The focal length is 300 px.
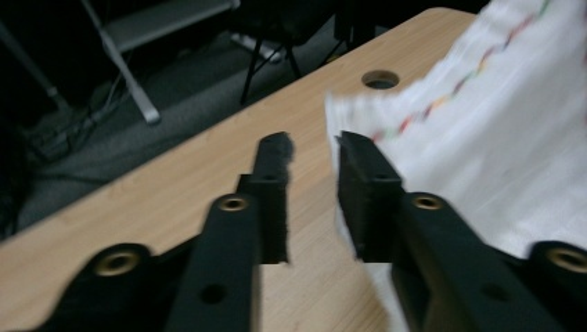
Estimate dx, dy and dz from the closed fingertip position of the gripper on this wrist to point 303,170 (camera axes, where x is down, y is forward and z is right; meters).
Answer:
(0.009, 0.202, 0.006)

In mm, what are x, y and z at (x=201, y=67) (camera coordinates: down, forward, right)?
(-648, 1957, -602)

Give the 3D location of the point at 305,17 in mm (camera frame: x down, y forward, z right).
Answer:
(-590, 1184, 46)

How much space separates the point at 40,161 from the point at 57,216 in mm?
1543

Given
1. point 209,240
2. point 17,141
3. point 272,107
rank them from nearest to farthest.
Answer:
point 209,240 < point 272,107 < point 17,141

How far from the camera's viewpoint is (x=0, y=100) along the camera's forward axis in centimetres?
158.0

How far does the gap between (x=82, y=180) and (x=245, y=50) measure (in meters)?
1.275

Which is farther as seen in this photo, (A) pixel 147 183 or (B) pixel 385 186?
(A) pixel 147 183

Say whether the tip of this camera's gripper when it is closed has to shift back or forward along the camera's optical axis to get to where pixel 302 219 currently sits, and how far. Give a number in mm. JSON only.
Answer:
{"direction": "forward", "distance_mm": 162}

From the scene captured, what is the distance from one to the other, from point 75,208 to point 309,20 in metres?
1.106

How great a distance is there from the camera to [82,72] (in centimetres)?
174.9

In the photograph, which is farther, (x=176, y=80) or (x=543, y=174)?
(x=176, y=80)

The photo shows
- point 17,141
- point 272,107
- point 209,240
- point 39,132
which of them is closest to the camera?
point 209,240

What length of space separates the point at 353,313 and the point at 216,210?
0.177m

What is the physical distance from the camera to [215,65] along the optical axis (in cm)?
194.6

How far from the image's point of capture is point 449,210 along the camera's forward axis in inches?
2.79

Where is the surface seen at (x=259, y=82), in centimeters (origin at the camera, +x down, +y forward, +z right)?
(-47.3, 169.1, -19.2)

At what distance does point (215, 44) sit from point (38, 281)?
2.173 meters

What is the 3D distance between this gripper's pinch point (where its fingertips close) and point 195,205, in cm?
21.7

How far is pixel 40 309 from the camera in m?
0.242

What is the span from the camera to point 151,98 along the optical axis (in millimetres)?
1760

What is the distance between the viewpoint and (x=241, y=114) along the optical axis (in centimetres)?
39.1

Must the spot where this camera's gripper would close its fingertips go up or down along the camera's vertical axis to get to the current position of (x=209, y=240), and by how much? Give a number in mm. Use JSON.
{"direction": "down", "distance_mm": 20}

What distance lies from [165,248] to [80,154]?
1542 mm

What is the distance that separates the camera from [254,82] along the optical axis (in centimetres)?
169.5

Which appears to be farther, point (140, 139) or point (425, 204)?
point (140, 139)

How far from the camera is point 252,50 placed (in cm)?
202.9
